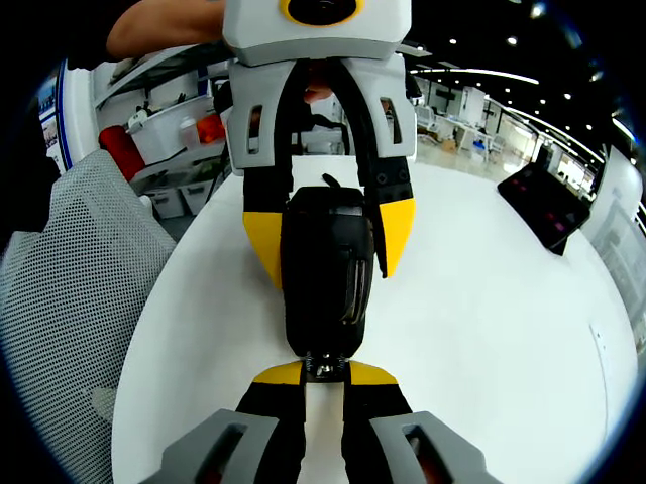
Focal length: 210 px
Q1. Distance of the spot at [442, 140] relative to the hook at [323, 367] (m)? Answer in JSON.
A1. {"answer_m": 4.54}

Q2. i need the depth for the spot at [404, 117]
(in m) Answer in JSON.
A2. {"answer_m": 0.09}

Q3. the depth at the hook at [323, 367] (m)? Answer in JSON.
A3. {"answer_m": 0.11}

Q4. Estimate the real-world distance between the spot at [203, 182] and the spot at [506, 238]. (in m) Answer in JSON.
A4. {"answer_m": 1.46}

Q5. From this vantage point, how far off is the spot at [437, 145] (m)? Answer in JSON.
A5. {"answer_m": 3.30}

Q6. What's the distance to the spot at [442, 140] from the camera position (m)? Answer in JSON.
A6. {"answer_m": 3.25}

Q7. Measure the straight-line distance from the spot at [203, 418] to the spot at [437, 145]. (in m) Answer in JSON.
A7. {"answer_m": 4.53}

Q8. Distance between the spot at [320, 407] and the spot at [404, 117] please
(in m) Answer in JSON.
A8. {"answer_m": 0.17}

